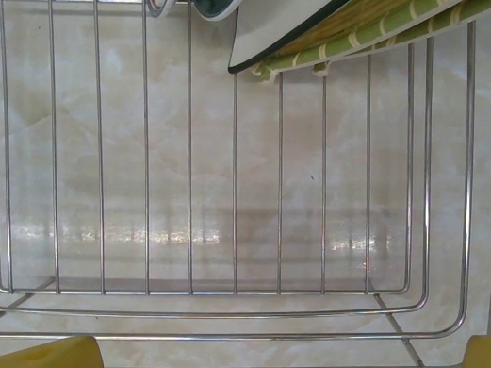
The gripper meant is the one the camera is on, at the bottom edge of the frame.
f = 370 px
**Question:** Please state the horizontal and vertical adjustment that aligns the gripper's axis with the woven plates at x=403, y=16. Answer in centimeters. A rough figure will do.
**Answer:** 5 to the right; 8 up

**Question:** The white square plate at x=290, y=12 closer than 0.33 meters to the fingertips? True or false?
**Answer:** True

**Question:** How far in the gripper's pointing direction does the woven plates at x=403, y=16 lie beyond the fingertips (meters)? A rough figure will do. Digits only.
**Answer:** 0.11

